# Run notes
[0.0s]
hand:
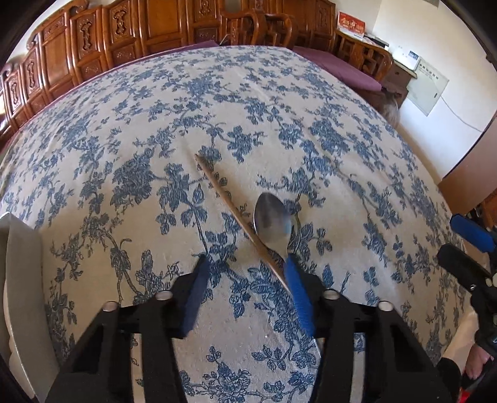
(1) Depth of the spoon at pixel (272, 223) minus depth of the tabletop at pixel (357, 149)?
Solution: -7.1 cm.
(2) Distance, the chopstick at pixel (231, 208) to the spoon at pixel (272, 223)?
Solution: 3.6 cm.
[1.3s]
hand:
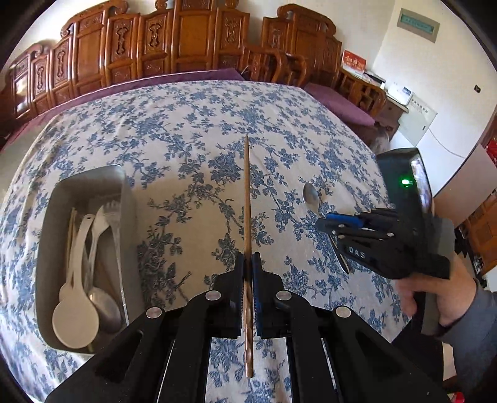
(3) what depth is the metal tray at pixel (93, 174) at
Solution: 18.5 cm.
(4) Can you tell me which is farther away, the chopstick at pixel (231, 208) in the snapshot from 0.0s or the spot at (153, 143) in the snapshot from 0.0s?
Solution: The spot at (153, 143) in the snapshot from 0.0s.
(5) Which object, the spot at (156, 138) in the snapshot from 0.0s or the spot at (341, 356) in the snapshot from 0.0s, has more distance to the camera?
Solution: The spot at (156, 138) in the snapshot from 0.0s.
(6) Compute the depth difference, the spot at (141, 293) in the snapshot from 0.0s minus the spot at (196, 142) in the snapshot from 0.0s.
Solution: -7.3 cm.
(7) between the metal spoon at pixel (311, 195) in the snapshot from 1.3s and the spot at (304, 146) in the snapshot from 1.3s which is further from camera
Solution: The spot at (304, 146) in the snapshot from 1.3s.
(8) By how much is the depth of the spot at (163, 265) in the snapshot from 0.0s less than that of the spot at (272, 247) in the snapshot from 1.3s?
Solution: 9.9 cm.
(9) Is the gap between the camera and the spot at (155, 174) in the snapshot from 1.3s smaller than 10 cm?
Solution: No.
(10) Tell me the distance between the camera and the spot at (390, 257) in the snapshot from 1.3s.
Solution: 12.7 cm.
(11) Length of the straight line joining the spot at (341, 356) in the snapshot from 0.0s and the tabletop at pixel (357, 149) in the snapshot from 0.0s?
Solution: 24.0 cm.
